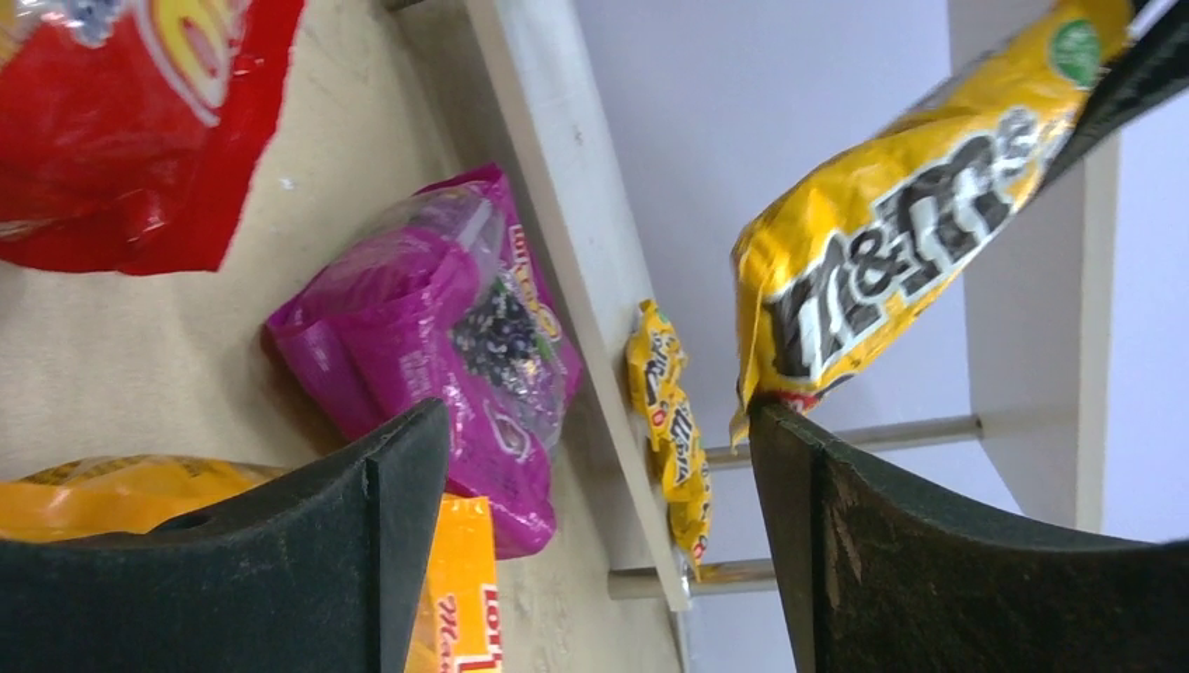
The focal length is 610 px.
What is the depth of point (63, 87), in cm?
10.1
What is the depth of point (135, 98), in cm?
11.1
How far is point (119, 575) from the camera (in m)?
0.048
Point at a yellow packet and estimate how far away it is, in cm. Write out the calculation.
Pixel: (860, 244)
Endpoints: (863, 144), (965, 263)
Span in pixels = √((965 - 863)² + (263 - 144)²) = 157 px
Real span ≈ 3.4 cm
Depth = focal length × real span / span in pixels = 610 × 3.4 / 157 = 13.2 cm
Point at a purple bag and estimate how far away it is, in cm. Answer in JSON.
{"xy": [422, 321], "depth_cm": 20.4}
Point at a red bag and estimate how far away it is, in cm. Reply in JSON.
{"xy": [142, 80], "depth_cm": 11.1}
